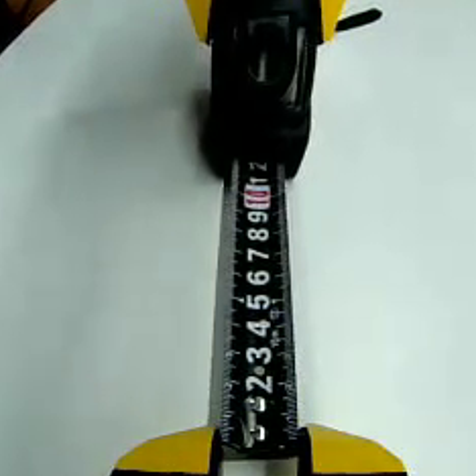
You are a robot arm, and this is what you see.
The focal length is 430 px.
* **the tape measure width (real):** 2.4 centimetres
